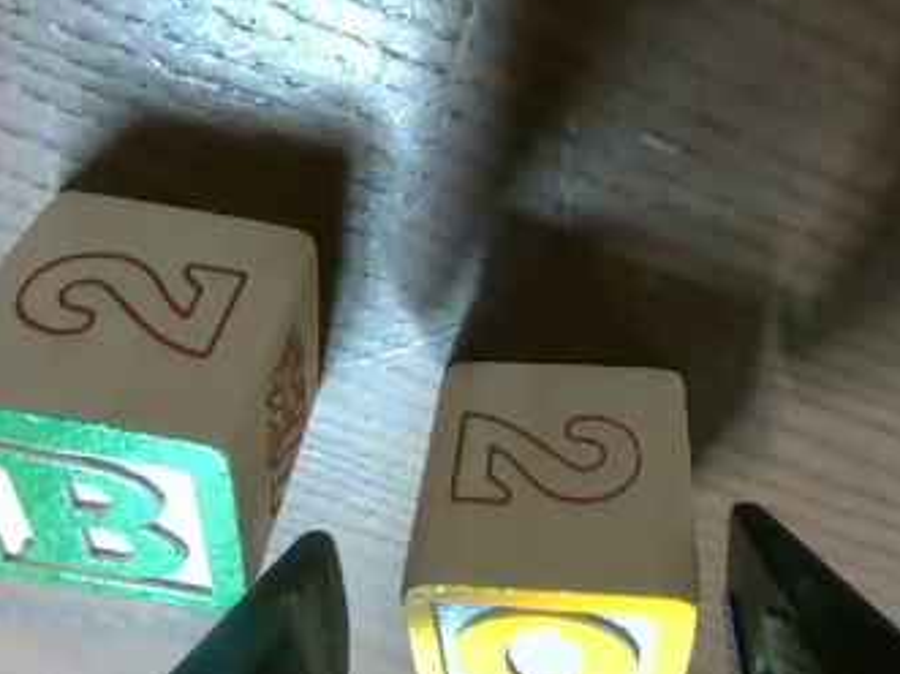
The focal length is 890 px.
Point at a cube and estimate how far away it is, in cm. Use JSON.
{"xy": [550, 582], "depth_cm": 8.2}
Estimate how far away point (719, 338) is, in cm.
10.3
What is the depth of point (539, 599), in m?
0.08
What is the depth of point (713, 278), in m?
0.10
